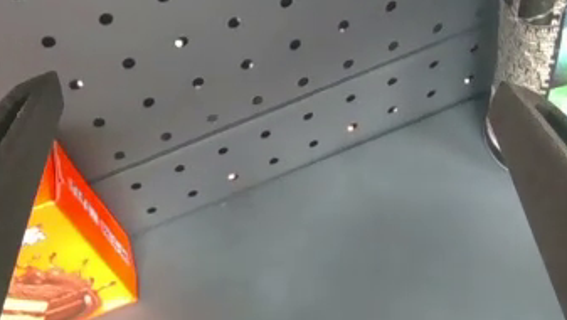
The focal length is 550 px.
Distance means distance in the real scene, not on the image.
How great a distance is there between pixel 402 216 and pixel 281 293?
7.8cm

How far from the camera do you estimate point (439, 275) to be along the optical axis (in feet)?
0.940

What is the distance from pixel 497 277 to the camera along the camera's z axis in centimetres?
28.2

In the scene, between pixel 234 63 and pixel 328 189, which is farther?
pixel 328 189

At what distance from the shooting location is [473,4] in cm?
28.9

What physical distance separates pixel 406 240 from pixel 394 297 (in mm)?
32

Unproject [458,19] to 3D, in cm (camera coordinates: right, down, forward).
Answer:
(9.2, -7.4, 29.3)

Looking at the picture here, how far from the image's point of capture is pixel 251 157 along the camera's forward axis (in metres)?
0.309

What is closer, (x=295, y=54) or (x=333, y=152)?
(x=295, y=54)

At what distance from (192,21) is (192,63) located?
2.2 centimetres

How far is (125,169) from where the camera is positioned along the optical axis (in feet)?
0.922

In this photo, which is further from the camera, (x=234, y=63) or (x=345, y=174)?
(x=345, y=174)

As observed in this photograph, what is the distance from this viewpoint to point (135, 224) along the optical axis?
0.313 meters

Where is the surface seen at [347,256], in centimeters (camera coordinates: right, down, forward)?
(3.4, 5.1, 29.8)

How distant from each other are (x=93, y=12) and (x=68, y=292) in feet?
0.457

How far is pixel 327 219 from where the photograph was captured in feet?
1.024

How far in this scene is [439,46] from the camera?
300 mm

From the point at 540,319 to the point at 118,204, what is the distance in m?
0.215

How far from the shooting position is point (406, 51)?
29.6 centimetres

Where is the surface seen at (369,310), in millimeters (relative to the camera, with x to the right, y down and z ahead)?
(42, 74, 281)

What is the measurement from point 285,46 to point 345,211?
0.103 metres
